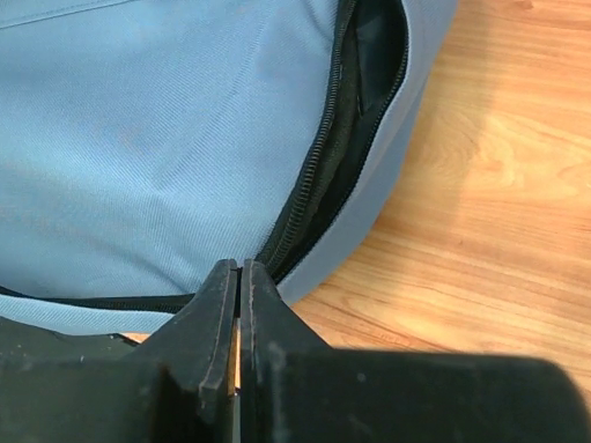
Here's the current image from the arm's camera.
Query: In this image, is the surface at <490, 9> over 0.6 metres away from the camera?
Result: no
Query: Say the depth of the surface at <157, 104>.
Result: 0.217 metres
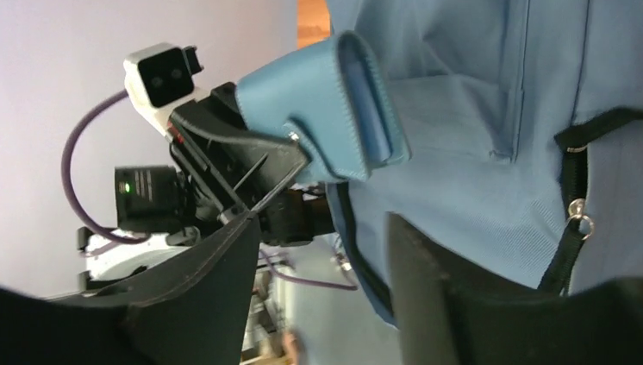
Query: In this image, is the surface at <321, 207> over 0.3 metres away from the camera?
Result: yes
Query: Say the depth of the surface at <452, 364>.
Result: 0.072 metres
